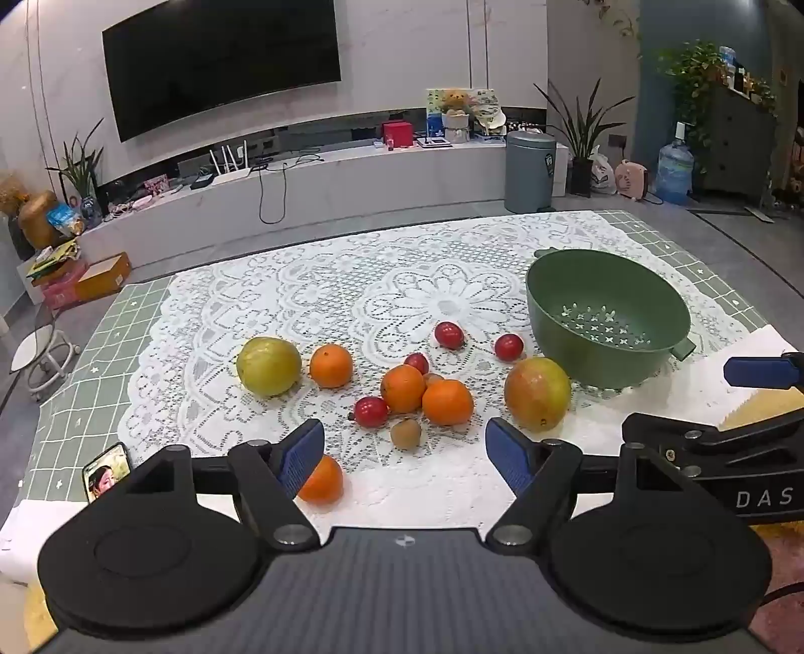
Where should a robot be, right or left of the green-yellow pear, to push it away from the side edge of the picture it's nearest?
left
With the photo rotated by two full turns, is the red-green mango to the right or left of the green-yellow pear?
right
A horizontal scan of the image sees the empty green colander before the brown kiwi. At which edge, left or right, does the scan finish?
left
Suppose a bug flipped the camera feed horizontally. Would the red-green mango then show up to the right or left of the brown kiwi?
left
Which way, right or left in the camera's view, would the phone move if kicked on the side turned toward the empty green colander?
left
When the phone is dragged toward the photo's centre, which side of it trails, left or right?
left
